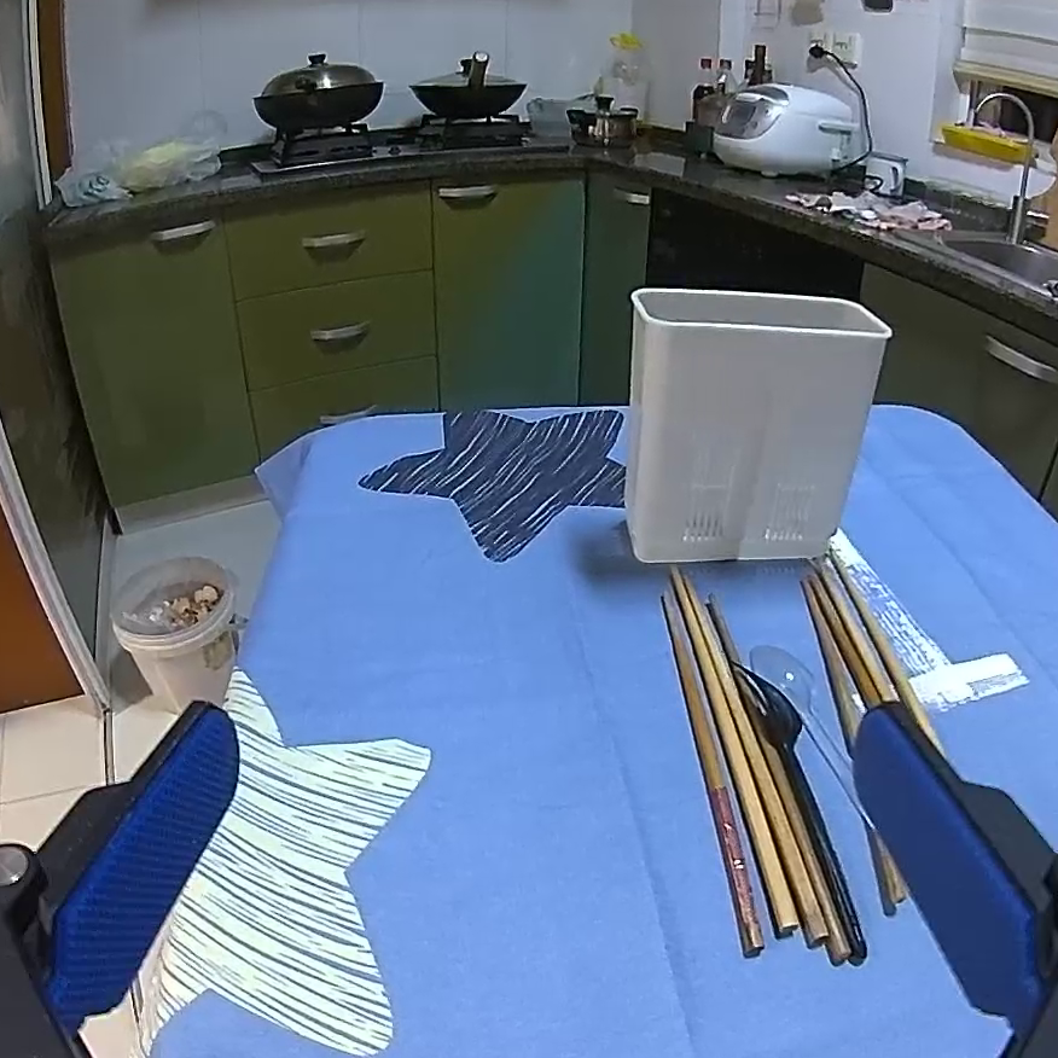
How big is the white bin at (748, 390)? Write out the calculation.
Physical size ≈ 16.3 cm
Edges: (755, 559), (762, 295)
Size in pixels = √((762 − 755)² + (559 − 295)²) = 264 px
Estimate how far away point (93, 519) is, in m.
1.48
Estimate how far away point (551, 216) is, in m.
1.73
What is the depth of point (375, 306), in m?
1.66
